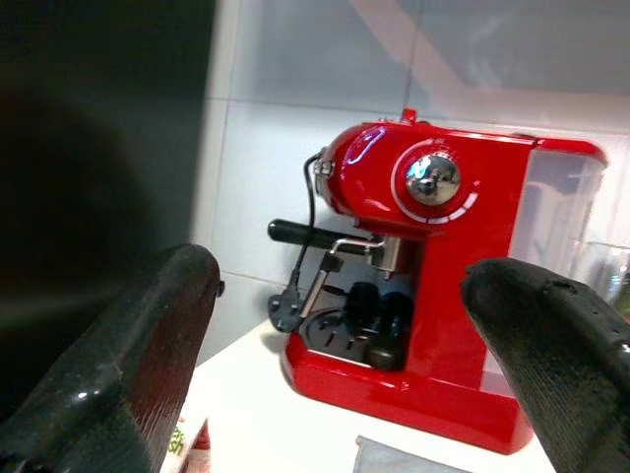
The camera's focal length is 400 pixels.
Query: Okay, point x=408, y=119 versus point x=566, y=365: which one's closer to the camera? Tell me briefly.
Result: Point x=566, y=365 is in front.
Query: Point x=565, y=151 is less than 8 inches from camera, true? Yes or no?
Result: no
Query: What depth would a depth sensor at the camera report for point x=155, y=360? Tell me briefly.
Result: Approximately 2.6 inches.
